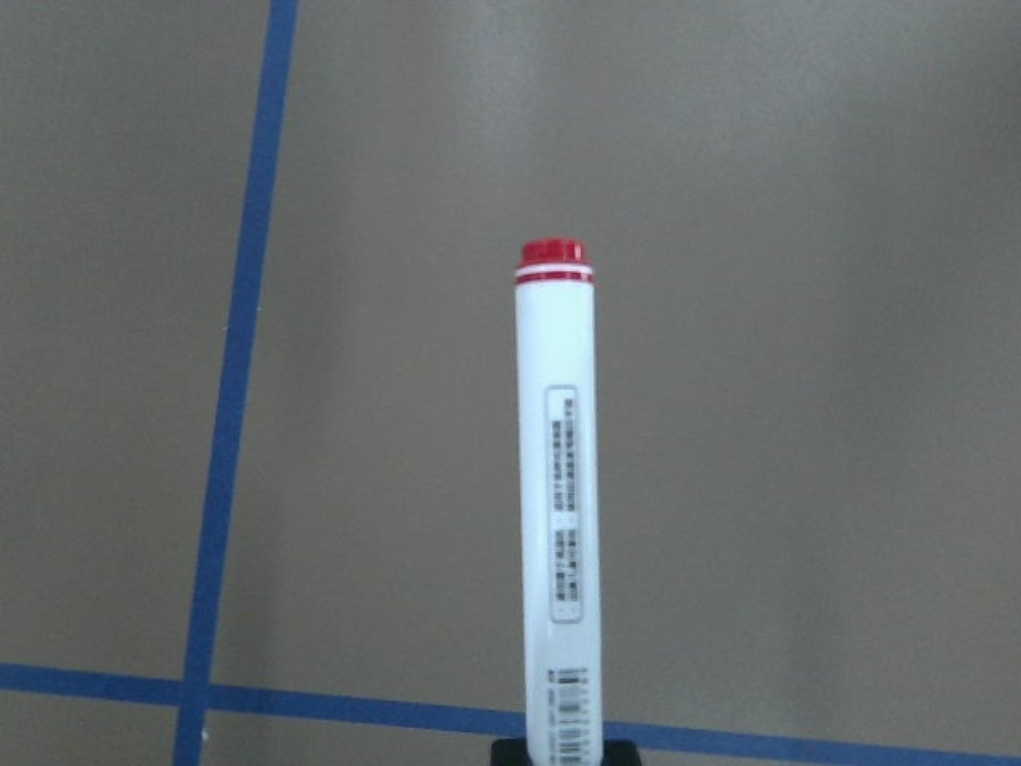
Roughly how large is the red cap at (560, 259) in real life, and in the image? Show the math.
Actual span ≈ 1.2 cm
Opposite edges: (521, 261), (585, 259)
Apparent span = √((585 - 521)² + (261 - 259)²) = 64 px
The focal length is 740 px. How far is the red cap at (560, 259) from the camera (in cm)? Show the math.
Depth = focal length × actual span / apparent span = 740 × 1.2 / 64 = 13.9 cm
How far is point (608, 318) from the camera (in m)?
0.296
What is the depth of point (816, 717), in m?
0.307
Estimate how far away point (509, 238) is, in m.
0.291
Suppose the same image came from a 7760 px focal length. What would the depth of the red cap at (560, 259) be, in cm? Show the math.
Depth = focal length × actual span / apparent span = 7760 × 1.2 / 64 = 145.5 cm
